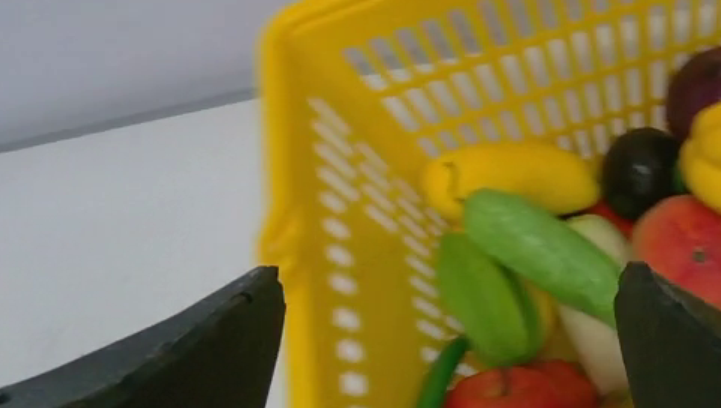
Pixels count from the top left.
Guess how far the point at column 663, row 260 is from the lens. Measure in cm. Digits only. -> 35.2
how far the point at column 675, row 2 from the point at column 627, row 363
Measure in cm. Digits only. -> 30.2
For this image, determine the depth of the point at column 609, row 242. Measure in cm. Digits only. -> 40.9
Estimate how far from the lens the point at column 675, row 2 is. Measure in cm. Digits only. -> 35.9
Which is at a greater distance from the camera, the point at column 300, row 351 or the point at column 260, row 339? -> point at column 300, row 351
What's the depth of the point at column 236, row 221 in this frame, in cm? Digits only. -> 63.9
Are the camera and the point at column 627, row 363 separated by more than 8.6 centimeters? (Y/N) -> Y
